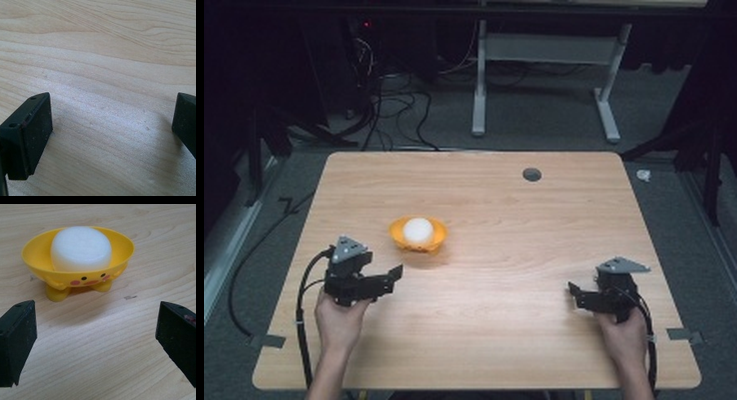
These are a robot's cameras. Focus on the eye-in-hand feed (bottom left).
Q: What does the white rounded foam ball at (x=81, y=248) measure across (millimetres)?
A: 64 millimetres wide.
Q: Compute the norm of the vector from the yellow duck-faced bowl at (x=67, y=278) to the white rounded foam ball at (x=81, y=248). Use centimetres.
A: It's about 3.5 centimetres.
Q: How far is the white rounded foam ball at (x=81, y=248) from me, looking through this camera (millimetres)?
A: That's 179 millimetres.
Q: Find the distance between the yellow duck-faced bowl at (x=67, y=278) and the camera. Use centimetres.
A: The depth is 17.3 centimetres.
